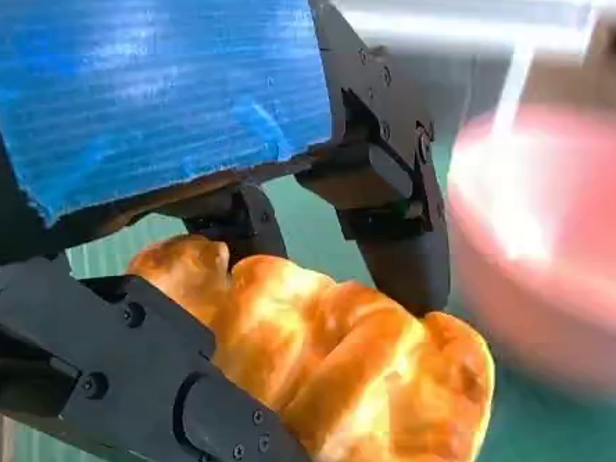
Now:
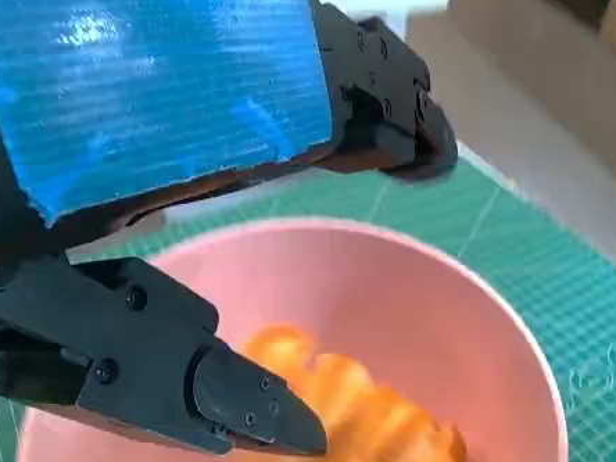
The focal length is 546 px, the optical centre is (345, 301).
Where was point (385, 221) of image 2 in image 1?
hidden
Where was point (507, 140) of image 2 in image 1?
hidden
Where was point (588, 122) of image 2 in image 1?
out of view
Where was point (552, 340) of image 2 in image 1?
out of view
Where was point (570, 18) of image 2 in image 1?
out of view
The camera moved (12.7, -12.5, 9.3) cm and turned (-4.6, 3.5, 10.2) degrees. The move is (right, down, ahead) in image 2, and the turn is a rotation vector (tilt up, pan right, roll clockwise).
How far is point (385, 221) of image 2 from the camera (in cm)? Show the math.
Same point in image 1: hidden, so can't triangulate
Estimated depth: about 44.0 cm
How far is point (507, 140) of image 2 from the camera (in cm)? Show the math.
Same point in image 1: hidden, so can't triangulate
Estimated depth: about 191.1 cm
